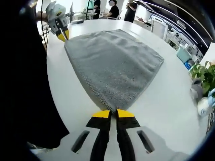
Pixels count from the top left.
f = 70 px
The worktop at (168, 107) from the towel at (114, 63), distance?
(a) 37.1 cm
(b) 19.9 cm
b
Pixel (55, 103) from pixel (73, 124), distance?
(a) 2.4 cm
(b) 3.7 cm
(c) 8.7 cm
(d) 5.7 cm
d
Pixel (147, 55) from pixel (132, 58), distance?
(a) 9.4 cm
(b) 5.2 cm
a
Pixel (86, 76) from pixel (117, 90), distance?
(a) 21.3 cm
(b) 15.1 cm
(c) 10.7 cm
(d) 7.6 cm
d
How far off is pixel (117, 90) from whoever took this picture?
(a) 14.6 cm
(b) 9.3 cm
a
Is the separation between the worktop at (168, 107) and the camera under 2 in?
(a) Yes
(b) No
b
